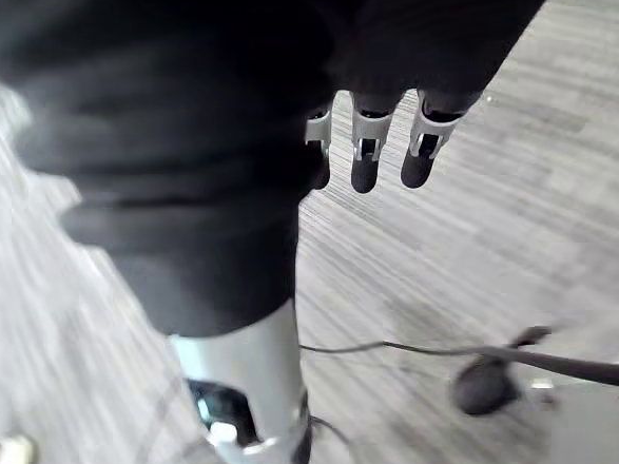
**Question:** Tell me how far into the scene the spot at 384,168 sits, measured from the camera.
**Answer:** 26.9 in

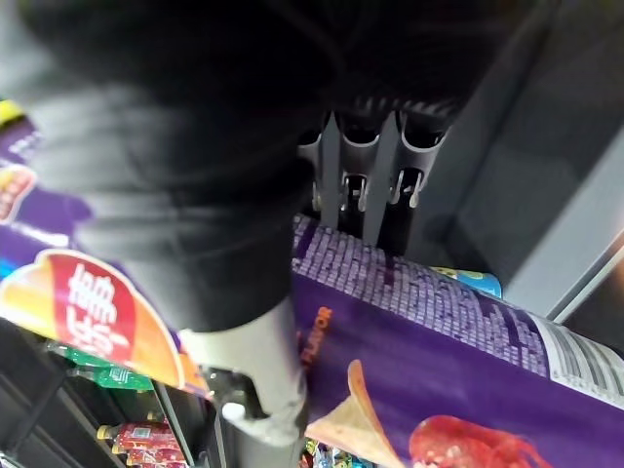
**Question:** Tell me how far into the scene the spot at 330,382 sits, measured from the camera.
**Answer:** 3.6 in

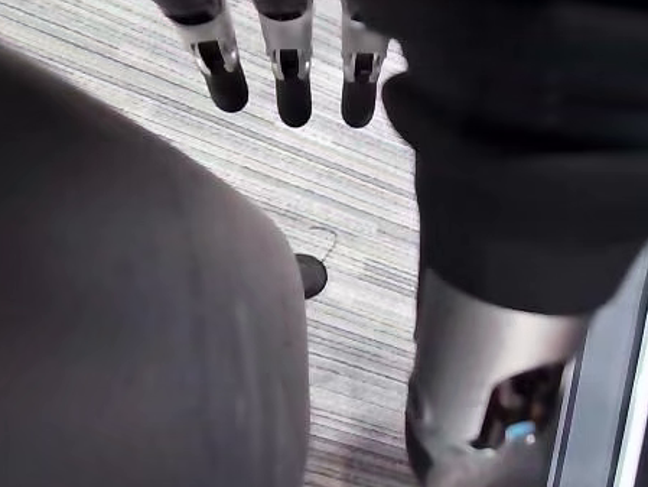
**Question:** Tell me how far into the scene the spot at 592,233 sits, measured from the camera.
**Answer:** 2.4 in

